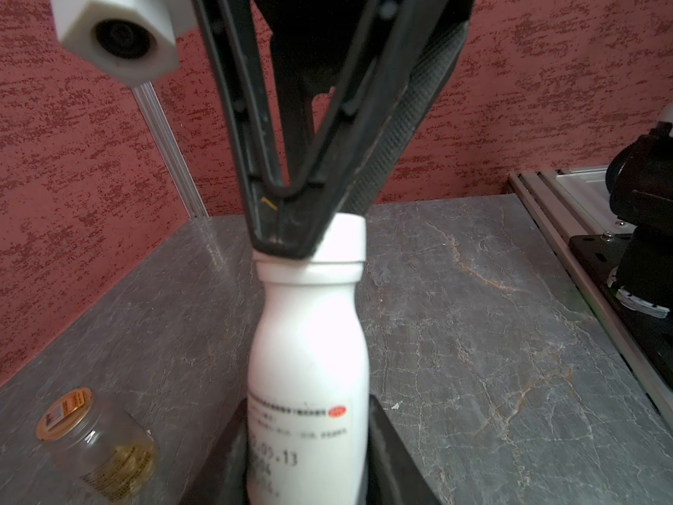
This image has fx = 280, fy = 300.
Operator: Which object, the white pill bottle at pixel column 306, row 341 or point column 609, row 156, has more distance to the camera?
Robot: That would be point column 609, row 156.
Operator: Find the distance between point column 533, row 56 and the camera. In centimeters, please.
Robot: The depth is 47.3 cm.
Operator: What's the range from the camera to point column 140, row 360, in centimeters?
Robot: Roughly 34.9 cm.
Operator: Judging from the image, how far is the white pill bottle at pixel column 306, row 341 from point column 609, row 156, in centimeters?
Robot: I'd say 68.2 cm.
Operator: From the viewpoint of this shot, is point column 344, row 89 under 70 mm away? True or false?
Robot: true
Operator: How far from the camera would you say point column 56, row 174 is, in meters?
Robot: About 0.432 m.
